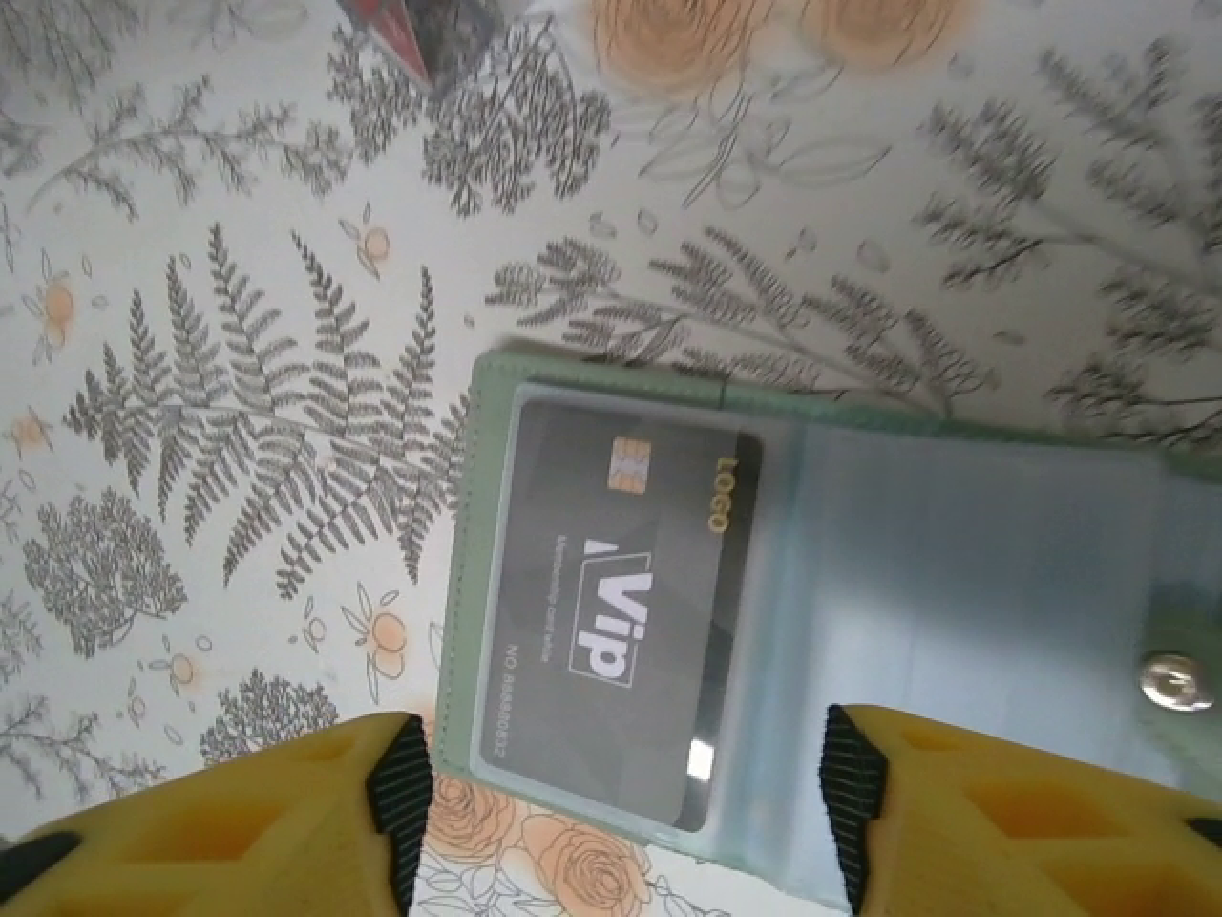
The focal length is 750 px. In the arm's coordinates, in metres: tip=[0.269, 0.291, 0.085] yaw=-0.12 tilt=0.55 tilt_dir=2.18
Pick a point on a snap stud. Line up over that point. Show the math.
Snap stud: at (1169, 675)
Going straight down, the gripper lands at: (741, 620)
Error right in the image: about 0.072 m
Error up in the image: about -0.003 m
Image right, in the arm's axes = (cos(yaw), sin(yaw)) = (cos(-0.12), sin(-0.12)) = (0.993, -0.120)
Image up, in the arm's axes = (-sin(yaw), cos(yaw)) = (0.120, 0.993)
Move = error right * image right + error up * image up = 0.072 * (0.993, -0.120) + (-0.003) * (0.120, 0.993) = (0.071, -0.012) m
Goal = tip + move = (0.269, 0.291) + (0.071, -0.012) = (0.340, 0.279) m
Distance to move = sqrt(0.071^2 + (-0.012)^2) = 0.072 m
Lined up to begin with (within 0.02 m)? 0.072 >= 0.02, so no
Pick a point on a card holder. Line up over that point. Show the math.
Card holder: at (955, 593)
Going straight down, the gripper lands at: (741, 620)
Error right in the image: about 0.039 m
Error up in the image: about 0.009 m
Image right, in the arm's axes = (cos(yaw), sin(yaw)) = (cos(-0.12), sin(-0.12)) = (0.993, -0.120)
Image up, in the arm's axes = (-sin(yaw), cos(yaw)) = (0.120, 0.993)
Move = error right * image right + error up * image up = 0.039 * (0.993, -0.120) + 0.009 * (0.120, 0.993) = (0.040, 0.004) m
Goal = tip + move = (0.269, 0.291) + (0.040, 0.004) = (0.309, 0.295) m
Distance to move = sqrt(0.040^2 + 0.004^2) = 0.040 m
Lined up to begin with (within 0.02 m)? 0.040 >= 0.02, so no
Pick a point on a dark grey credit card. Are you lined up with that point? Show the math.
Dark grey credit card: at (611, 612)
Going straight down, the gripper lands at: (741, 620)
Error right in the image: about -0.029 m
Error up in the image: about 0.000 m
Image right, in the arm's axes = (cos(yaw), sin(yaw)) = (cos(-0.12), sin(-0.12)) = (0.993, -0.120)
Image up, in the arm's axes = (-sin(yaw), cos(yaw)) = (0.120, 0.993)
Move = error right * image right + error up * image up = -0.029 * (0.993, -0.120) + 0.000 * (0.120, 0.993) = (-0.029, 0.003) m
Goal = tip + move = (0.269, 0.291) + (-0.029, 0.003) = (0.240, 0.294) m
Distance to move = sqrt((-0.029)^2 + 0.003^2) = 0.029 m
Lined up (within 0.02 m)? 0.029 >= 0.02, so no
